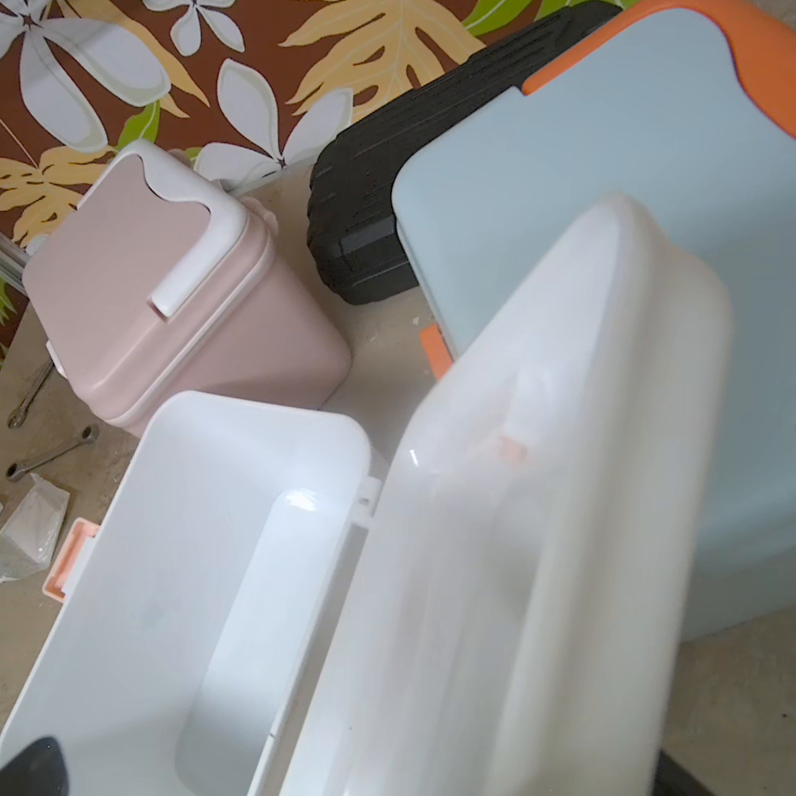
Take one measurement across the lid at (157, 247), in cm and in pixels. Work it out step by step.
Physical size ≈ 14.8 cm
Edge pixels: (56, 359), (214, 185)
Size in the image = sqrt((214 - 56)^2 + (359 - 185)^2) = 235 px
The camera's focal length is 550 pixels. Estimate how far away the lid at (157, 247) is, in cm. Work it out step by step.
Depth = focal length * physical size / size in the image = 550 * 14.8 / 235 = 34.6 cm
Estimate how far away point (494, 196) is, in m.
0.228
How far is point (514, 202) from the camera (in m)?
0.221
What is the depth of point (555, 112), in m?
0.230
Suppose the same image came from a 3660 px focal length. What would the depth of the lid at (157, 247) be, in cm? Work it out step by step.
Depth = focal length * physical size / size in the image = 3660 * 14.8 / 235 = 230.5 cm
